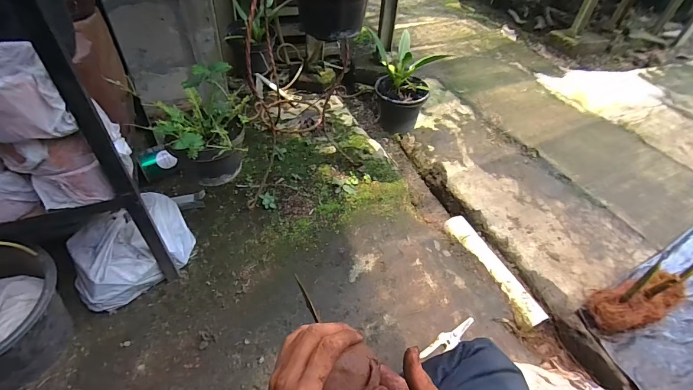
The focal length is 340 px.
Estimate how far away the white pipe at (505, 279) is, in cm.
103.7
